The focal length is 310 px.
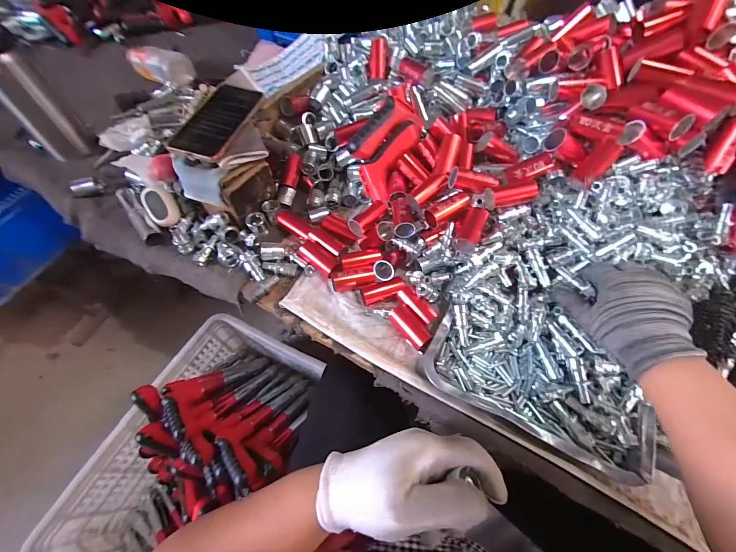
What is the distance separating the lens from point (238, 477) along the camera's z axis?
54.0cm

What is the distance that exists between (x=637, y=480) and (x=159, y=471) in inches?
37.56

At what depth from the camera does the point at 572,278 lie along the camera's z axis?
0.389 m

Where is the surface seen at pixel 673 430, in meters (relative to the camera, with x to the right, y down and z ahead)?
(0.271, 0.137, 0.274)

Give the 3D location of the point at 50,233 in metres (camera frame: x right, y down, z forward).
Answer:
(-0.889, -0.121, 0.867)

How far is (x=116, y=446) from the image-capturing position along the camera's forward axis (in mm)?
652

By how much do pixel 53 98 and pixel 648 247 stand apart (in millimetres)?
933

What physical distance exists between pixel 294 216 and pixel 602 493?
532 millimetres

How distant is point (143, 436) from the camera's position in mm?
605

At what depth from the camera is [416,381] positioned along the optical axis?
0.391m

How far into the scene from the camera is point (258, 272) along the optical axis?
46.0 cm

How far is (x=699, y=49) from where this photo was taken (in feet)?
1.339

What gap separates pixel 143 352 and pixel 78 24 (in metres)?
1.064

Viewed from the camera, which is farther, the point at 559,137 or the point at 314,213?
the point at 314,213

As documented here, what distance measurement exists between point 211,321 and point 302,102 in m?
0.558

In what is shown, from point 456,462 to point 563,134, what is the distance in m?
0.407

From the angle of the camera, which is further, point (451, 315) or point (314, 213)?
point (314, 213)

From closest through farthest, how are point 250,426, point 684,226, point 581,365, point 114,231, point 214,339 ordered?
point 581,365
point 684,226
point 114,231
point 250,426
point 214,339

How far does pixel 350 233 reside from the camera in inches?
19.50

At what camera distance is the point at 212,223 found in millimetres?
466

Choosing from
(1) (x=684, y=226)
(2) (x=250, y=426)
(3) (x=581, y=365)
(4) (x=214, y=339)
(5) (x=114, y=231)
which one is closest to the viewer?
(3) (x=581, y=365)

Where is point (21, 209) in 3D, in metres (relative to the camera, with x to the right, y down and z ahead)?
(-0.893, -0.173, 0.799)

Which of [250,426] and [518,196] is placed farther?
[250,426]
